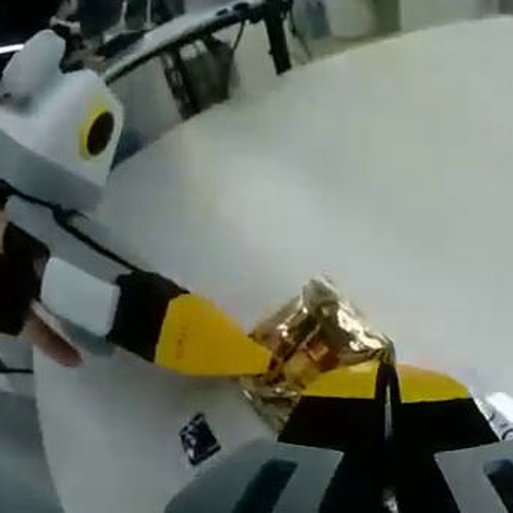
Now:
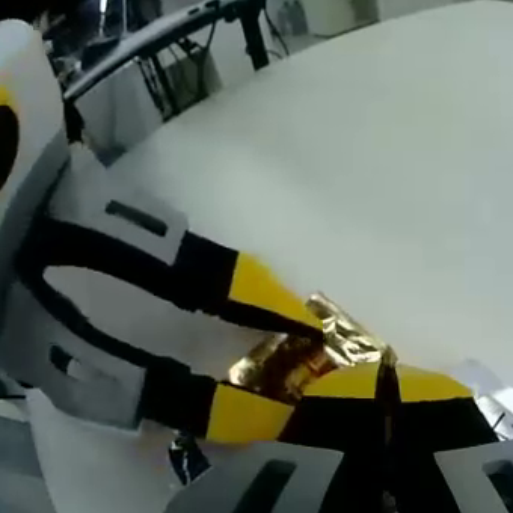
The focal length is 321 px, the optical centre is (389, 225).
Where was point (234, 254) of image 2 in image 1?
moved
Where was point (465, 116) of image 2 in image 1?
[477, 134]
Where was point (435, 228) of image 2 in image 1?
[440, 239]
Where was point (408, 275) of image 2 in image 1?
[412, 281]
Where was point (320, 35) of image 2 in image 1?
[342, 38]
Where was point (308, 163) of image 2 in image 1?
[325, 170]
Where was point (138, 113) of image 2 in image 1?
[155, 104]
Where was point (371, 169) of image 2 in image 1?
[385, 180]
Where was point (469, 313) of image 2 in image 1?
[467, 319]
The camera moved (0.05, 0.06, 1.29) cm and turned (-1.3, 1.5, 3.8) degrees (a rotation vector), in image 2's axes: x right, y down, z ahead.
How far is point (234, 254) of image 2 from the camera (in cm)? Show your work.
Same point in image 1: it moved, so can't triangulate
Depth by eye ~ 11.2 cm
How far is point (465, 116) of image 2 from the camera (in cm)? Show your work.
Same point in image 1: (477, 134)
Lens distortion: too large to triangulate
Depth by eye ~ 25.3 cm
